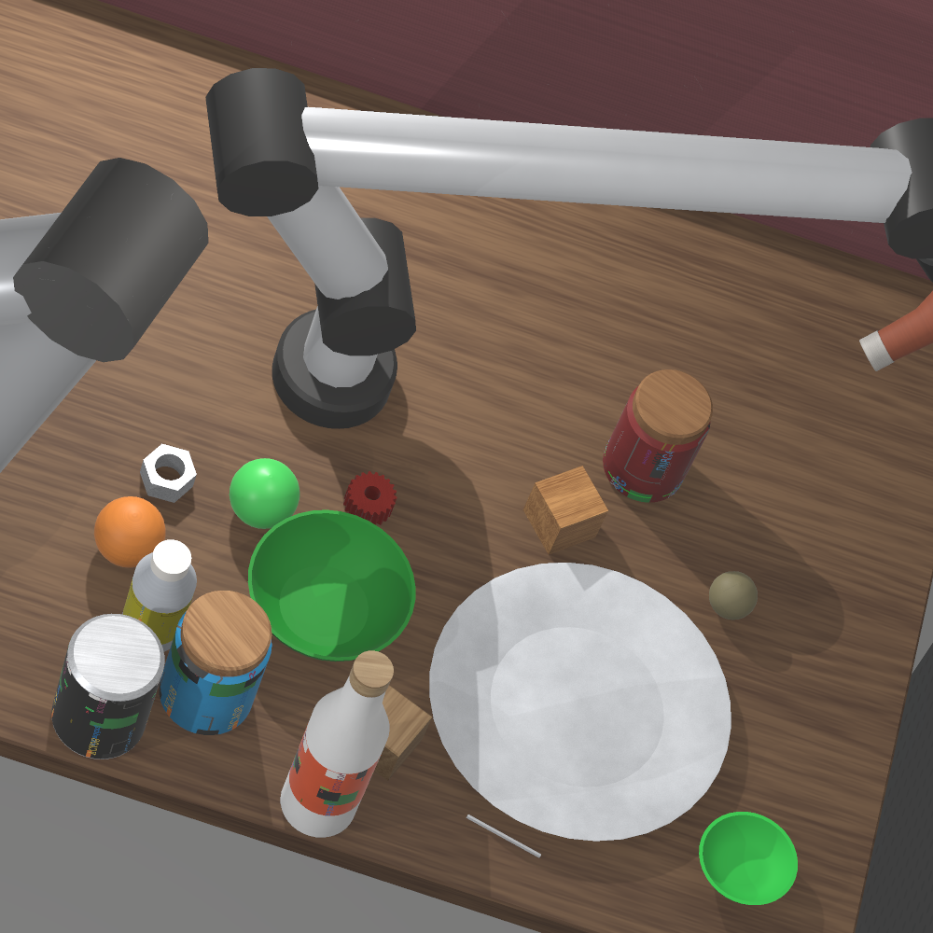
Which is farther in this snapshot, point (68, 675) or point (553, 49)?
point (553, 49)

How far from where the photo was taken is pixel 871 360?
3365 millimetres

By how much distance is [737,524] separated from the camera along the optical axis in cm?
335.1

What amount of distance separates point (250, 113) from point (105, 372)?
38.7cm

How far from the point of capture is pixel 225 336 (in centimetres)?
333.9

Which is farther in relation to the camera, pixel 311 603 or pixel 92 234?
pixel 311 603

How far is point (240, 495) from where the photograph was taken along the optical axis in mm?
3217

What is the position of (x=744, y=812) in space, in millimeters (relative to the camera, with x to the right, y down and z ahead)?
(220, 274, 3192)

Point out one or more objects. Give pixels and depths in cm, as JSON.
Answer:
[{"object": "bottle", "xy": [162, 590], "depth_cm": 310.1}, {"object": "ball", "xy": [129, 530], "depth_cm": 316.7}]

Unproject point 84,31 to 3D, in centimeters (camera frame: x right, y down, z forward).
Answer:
(-32.9, -37.4, 346.3)

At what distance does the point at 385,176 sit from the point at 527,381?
1.310 ft

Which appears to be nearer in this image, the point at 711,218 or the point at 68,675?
the point at 68,675

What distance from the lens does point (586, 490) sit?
129.27 inches

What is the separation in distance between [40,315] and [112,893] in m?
1.335

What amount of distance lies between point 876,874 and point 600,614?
30.44 inches

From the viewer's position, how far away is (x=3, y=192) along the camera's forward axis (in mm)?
3364

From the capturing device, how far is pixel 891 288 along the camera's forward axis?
3505 mm

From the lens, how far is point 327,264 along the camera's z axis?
3125 mm
